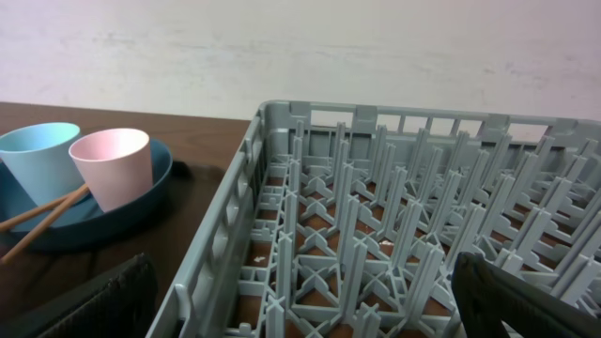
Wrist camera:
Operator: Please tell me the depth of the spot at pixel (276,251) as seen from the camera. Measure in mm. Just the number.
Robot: 307
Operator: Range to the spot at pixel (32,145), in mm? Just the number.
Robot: 349
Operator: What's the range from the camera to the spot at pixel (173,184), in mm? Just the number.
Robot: 416
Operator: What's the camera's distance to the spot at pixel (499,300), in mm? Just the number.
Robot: 74
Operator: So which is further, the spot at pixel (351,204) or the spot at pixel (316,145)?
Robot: spot at pixel (316,145)
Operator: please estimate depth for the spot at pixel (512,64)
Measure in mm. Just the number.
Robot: 524
